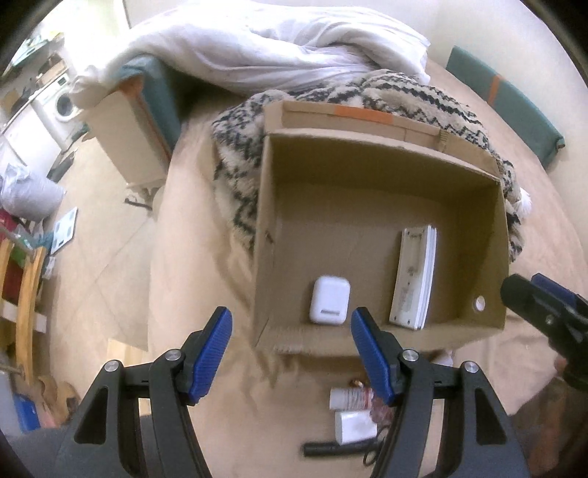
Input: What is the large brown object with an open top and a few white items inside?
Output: A cardboard box
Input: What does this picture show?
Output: A black gripper with blue fingertips reaches toward an open cardboard box holding a few white items on a bed, with a patterned fuzzy cloth behind the box and more small items in front of it.
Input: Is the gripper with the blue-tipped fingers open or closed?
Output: Open
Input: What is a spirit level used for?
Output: It is used to check whether a surface is perfectly horizontal or vertical.
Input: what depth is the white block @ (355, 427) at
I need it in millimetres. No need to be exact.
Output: 182
